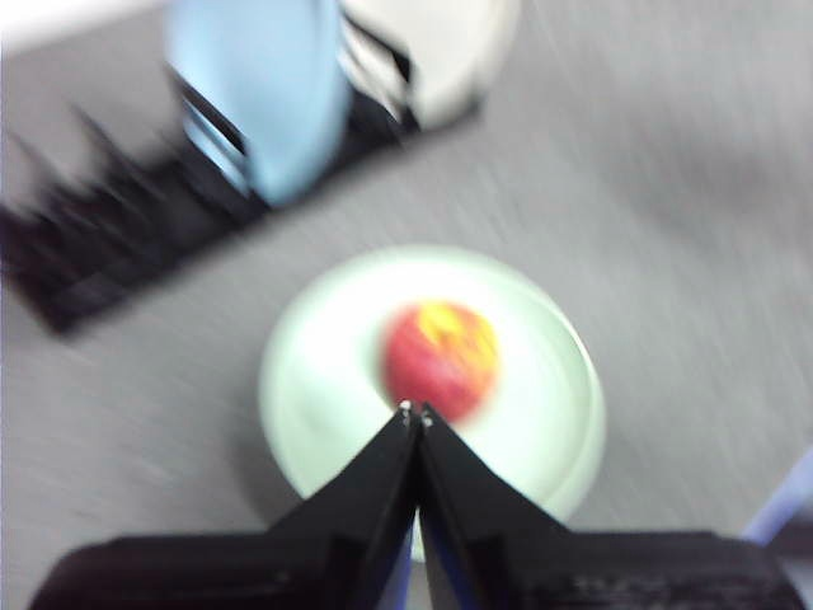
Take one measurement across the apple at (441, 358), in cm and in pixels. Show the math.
True span ≈ 7.1 cm
Edge pixels: (385, 340), (495, 377)
Span in pixels = √((495 - 385)² + (377 - 340)²) = 116 px
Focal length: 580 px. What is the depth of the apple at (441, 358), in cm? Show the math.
Distance = focal length · true span / span in pixels = 580 · 7.1 / 116 = 35.5 cm
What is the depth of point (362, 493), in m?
0.090
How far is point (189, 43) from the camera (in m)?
0.466
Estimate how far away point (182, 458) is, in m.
0.349
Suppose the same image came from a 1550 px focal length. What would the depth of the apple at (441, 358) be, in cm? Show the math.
Distance = focal length · true span / span in pixels = 1550 · 7.1 / 116 = 94.9 cm
